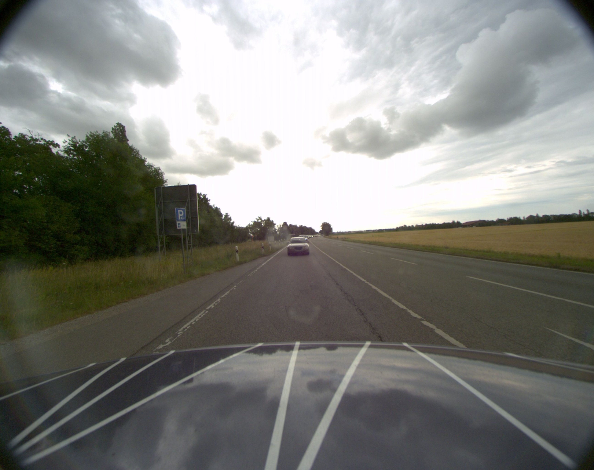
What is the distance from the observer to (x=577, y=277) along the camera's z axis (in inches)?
273

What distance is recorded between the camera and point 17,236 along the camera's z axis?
973cm

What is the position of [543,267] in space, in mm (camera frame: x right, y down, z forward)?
(9814, 1217, 8364)

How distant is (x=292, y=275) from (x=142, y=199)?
48.8 ft

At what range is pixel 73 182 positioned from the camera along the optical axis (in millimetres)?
14118

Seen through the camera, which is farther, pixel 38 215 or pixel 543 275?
pixel 38 215

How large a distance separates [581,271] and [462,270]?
11.3 ft

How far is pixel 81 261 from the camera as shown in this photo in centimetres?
1240

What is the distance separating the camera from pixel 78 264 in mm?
12072

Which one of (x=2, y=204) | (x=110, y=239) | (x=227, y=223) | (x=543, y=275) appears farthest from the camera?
(x=227, y=223)

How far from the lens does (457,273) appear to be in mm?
8167

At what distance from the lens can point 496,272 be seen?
27.2 ft

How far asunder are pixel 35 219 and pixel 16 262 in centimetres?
215

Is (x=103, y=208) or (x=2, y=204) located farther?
(x=103, y=208)

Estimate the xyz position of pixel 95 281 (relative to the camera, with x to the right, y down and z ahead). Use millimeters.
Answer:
(-7141, 1557, 7343)

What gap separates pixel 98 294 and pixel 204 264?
5784mm

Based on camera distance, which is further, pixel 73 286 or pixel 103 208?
pixel 103 208

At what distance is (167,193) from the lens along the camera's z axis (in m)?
12.4

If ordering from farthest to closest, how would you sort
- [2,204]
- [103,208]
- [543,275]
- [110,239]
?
[103,208] > [110,239] > [2,204] > [543,275]

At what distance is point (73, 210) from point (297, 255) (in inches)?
614

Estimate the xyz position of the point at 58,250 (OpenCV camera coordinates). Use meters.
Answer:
(-13.94, 0.79, 12.14)

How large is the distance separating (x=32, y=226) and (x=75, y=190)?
499cm

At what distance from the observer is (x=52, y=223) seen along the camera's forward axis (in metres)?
11.2
